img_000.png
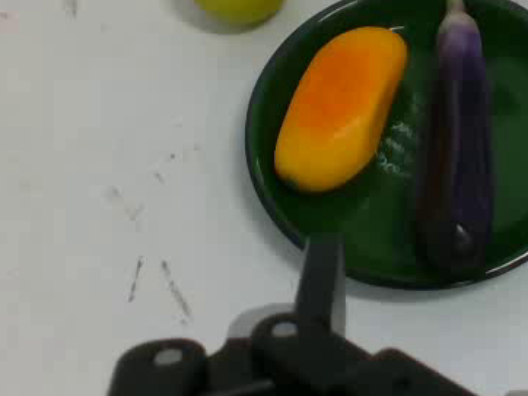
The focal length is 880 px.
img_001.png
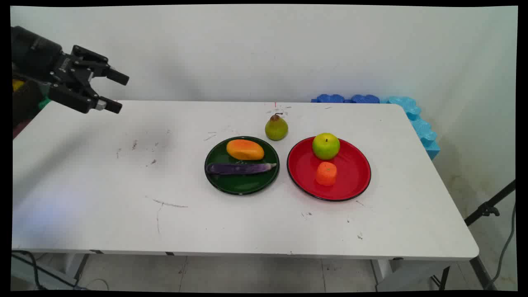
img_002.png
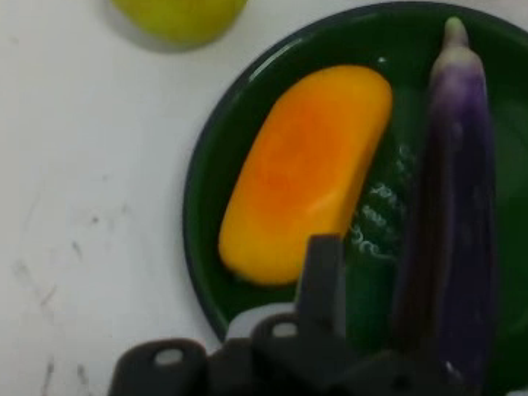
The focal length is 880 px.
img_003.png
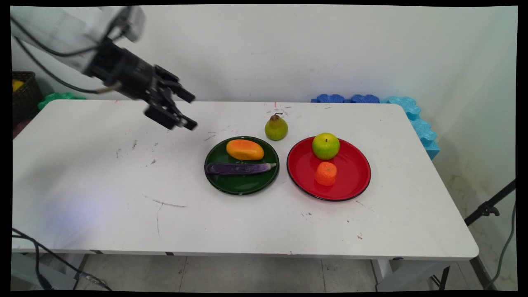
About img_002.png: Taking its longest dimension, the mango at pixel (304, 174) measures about 11.8 centimetres.
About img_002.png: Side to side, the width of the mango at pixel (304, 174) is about 5.7 centimetres.
